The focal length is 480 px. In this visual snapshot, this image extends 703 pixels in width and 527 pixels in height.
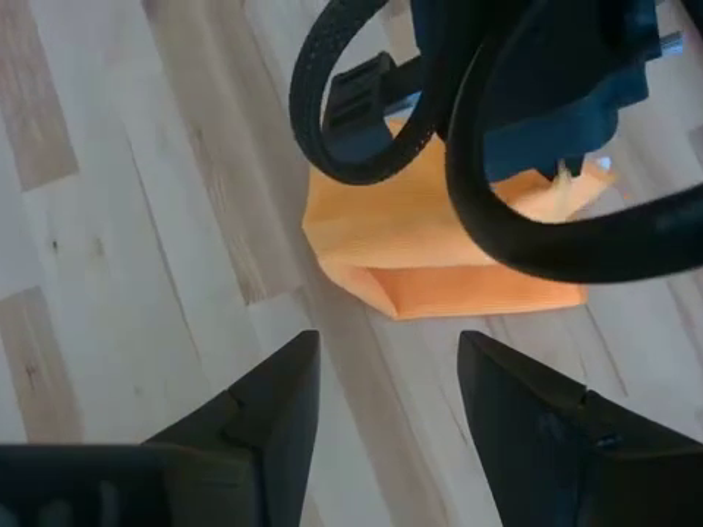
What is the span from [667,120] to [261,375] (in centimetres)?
40.1

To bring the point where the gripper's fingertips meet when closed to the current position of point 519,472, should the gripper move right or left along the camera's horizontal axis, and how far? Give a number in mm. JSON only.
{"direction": "right", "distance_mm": 19}

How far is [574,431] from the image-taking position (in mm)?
62

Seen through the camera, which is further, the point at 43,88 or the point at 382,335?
the point at 43,88

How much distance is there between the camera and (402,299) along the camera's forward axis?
0.333 m

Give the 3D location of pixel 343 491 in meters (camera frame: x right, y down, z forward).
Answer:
(-0.006, 0.154, 0.320)

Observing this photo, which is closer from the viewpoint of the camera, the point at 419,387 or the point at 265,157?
the point at 419,387

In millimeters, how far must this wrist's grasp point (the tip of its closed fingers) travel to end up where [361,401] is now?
234

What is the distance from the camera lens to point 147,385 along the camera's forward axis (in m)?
0.333

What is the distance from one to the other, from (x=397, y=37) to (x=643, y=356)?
0.300 metres

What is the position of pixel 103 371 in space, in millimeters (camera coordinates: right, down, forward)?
(-178, 77, 336)

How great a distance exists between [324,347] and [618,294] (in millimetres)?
213

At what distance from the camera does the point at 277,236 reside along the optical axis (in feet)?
1.152

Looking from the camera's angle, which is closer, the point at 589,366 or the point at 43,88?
the point at 589,366

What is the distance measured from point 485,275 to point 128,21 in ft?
1.143

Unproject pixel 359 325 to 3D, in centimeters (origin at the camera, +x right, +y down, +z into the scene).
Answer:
(0.6, 4.4, 33.9)

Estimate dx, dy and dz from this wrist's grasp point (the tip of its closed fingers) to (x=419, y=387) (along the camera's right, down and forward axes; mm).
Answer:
(38, 67, 222)

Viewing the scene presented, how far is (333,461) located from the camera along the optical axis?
12.72 inches

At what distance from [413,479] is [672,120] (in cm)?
32.8

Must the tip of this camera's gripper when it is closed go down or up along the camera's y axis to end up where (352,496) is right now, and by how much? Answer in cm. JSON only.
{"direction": "down", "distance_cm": 13.9}

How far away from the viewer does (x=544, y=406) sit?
70 millimetres

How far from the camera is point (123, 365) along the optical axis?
13.23 inches

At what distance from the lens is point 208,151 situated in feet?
1.193

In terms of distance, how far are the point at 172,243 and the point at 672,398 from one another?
0.372 m

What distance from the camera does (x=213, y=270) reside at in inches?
13.68
